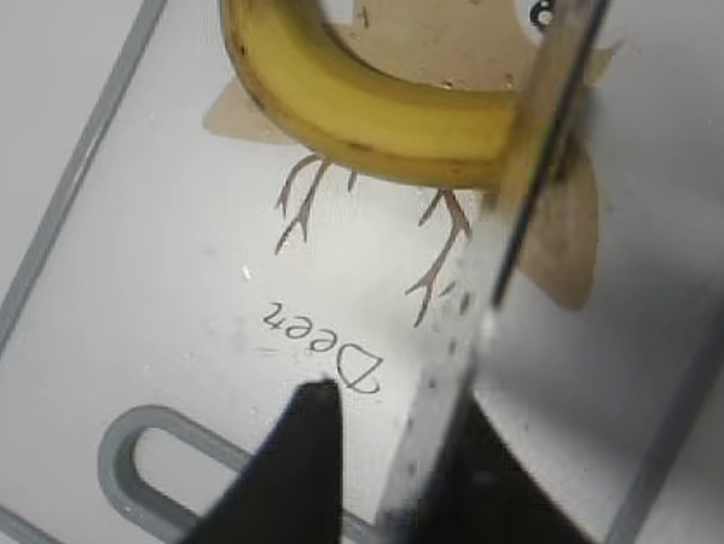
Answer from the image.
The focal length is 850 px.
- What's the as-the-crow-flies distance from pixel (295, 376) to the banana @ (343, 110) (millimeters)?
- about 94 millimeters
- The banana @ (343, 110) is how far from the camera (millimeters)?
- about 251 millimeters
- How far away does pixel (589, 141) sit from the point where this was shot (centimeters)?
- about 27.0 centimeters
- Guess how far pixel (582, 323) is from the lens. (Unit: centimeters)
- about 27.2 centimeters
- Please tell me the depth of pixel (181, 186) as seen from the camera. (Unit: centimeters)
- about 29.7 centimeters
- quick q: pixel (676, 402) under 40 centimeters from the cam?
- yes
